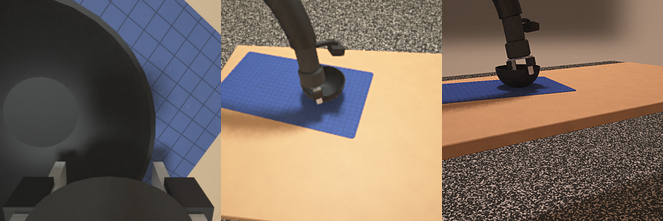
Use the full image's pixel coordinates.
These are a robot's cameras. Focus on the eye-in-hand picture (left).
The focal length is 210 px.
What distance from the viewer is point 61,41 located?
0.14 meters

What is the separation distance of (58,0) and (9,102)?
0.316ft

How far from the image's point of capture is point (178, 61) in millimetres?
186

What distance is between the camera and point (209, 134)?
20.7cm

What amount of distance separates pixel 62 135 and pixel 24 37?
0.08m

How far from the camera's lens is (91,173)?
0.17 metres

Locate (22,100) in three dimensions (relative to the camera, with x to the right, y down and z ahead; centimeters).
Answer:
(-7.1, -0.8, 16.7)

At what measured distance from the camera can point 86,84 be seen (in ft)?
0.55

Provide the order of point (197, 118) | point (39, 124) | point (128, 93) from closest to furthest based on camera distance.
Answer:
point (128, 93) → point (39, 124) → point (197, 118)

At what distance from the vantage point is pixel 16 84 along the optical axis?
164 millimetres

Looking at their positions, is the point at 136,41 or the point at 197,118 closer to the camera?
the point at 136,41

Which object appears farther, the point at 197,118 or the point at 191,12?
the point at 197,118

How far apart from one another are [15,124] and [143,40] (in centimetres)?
12.8

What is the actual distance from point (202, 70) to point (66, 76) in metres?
0.12

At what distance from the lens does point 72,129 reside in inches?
7.03

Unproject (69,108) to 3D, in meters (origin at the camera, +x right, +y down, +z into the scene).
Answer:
(-0.034, -0.002, 0.174)

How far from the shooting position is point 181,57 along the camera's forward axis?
0.19 meters
